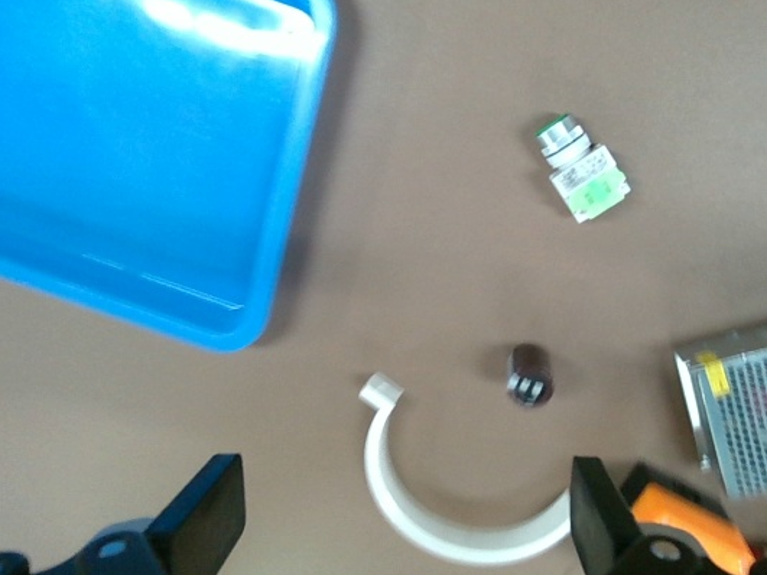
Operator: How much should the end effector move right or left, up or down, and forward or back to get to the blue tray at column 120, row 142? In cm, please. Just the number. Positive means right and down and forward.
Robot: [-21.8, -13.7, +24.2]
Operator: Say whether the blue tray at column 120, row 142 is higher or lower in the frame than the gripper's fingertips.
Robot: higher
